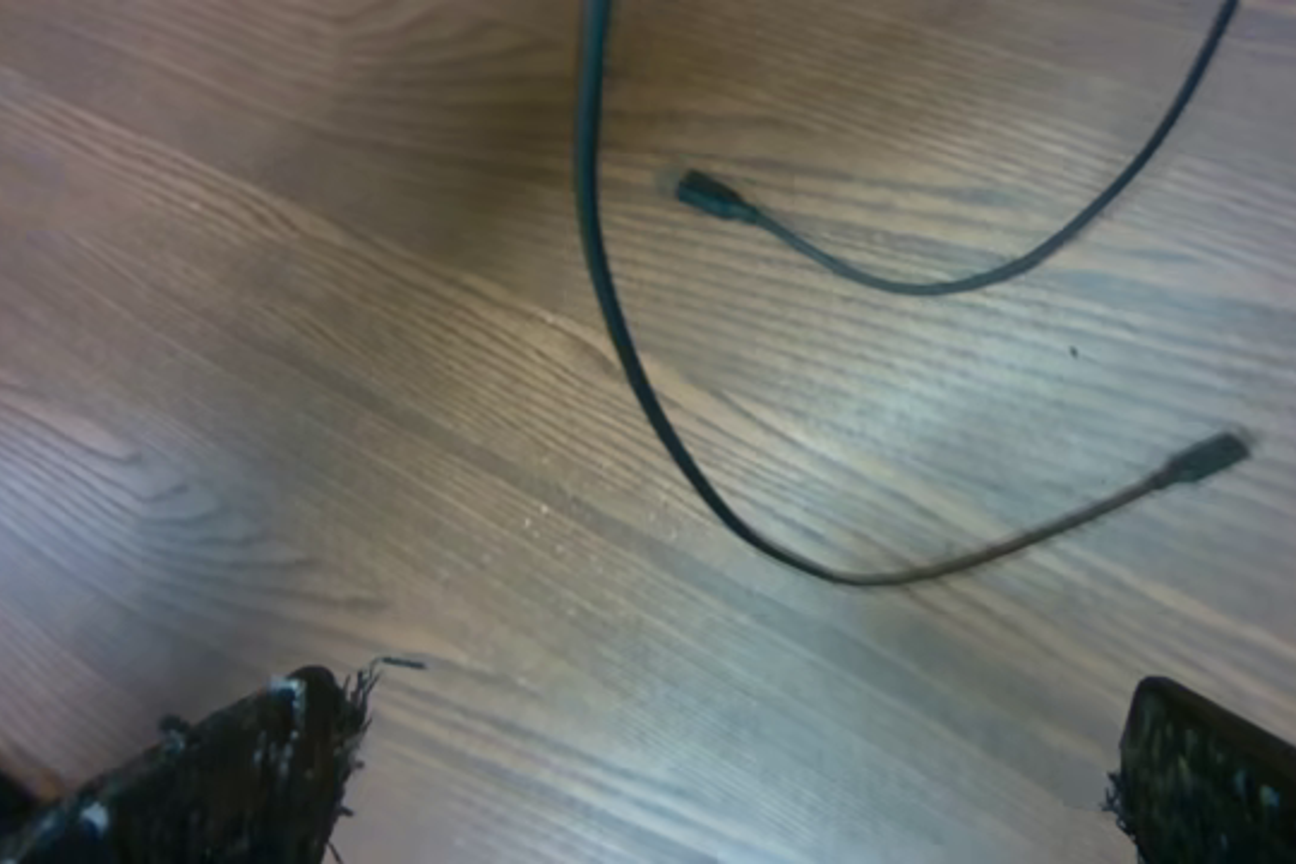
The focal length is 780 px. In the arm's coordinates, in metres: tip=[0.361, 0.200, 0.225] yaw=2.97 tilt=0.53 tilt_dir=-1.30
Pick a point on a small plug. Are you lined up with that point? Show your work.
Small plug: at (704, 193)
Where the gripper would land: (889, 542)
Offset right in the picture ≈ -0.082 m
Offset up in the picture ≈ 0.153 m
Picture right, in the arm's axes = (cos(yaw), sin(yaw)) = (cos(2.97), sin(2.97)) = (-0.985, 0.171)
Picture up, in the arm's axes = (-sin(yaw), cos(yaw)) = (-0.171, -0.985)
Move = offset right × picture right + offset up × picture up = -0.082 × (-0.985, 0.171) + 0.153 × (-0.171, -0.985) = (0.055, -0.165) m
New position = tip + move = (0.361, 0.200) + (0.055, -0.165) = (0.416, 0.035) m
Distance to move = √(0.055² + (-0.165)²) = 0.174 m
Lined up (within 0.02 m)? 0.174 ≥ 0.02, so no
